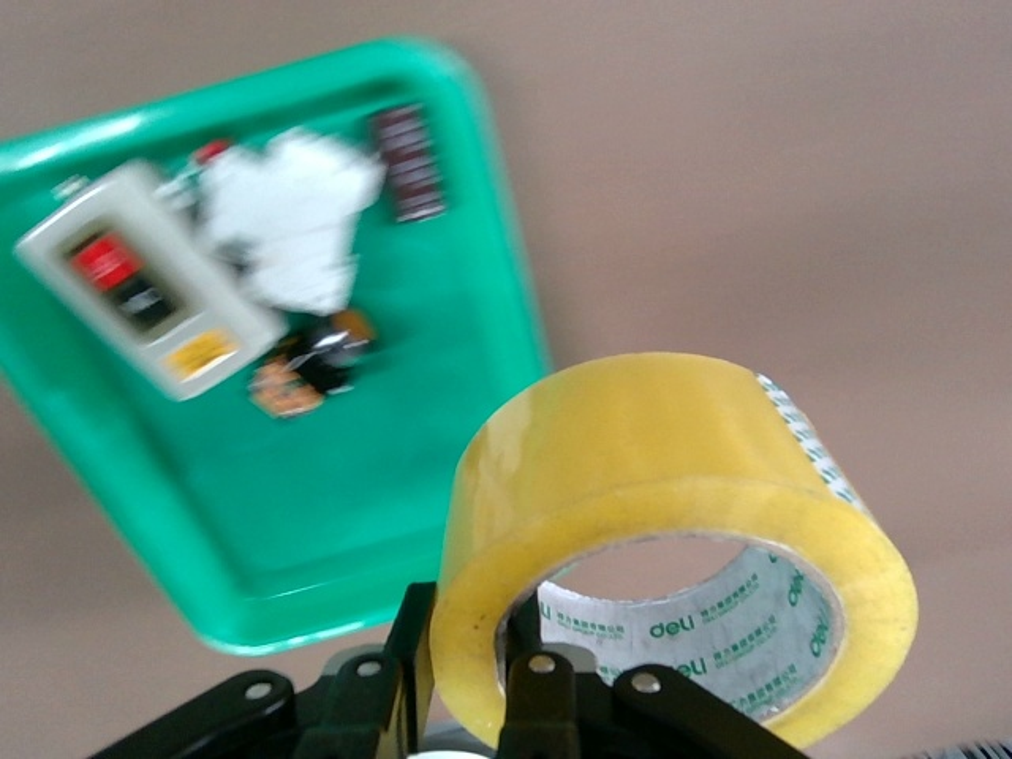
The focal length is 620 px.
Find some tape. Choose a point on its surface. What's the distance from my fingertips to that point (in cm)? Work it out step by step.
Where the fingertips would meet: pixel (472, 618), depth ≈ 16.4 cm
Tape: pixel (626, 449), depth ≈ 12.2 cm
Forward = object depth - fingertip depth = 12.2 - 16.4 = -4.2 cm
Right of the fingertips ≈ 3.3 cm
Down from the fingertips ≈ -5.0 cm
Straight-line distance = √(forward² + right² + down²) = √((-4.2)² + 3.3² + (-5.0)²) = 7.3 cm
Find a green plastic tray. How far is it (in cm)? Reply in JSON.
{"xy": [286, 533], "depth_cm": 40.5}
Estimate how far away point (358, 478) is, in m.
0.390
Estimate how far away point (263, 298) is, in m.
0.303
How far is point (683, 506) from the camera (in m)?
0.116
